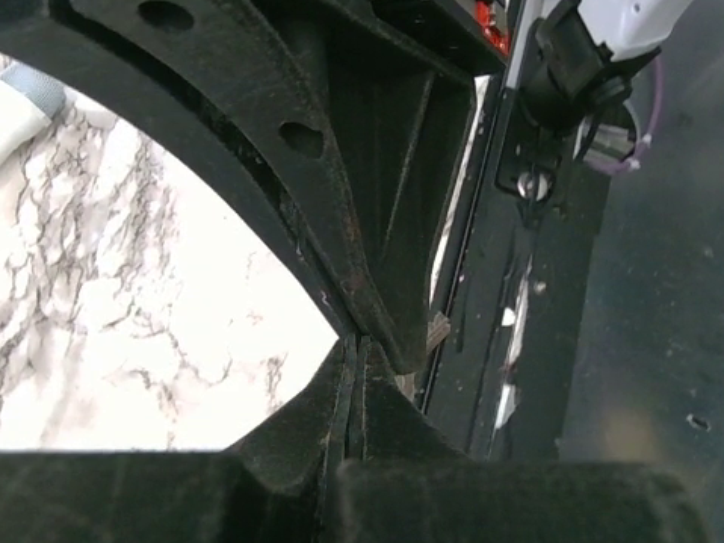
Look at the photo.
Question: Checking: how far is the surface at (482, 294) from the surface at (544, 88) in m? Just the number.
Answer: 0.196

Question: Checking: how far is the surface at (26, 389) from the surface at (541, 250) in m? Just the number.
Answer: 0.445

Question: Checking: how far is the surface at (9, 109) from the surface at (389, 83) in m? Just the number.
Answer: 0.420

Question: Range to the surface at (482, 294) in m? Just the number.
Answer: 0.530

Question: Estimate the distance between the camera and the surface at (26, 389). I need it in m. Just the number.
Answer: 0.446

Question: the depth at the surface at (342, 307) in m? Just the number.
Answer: 0.149

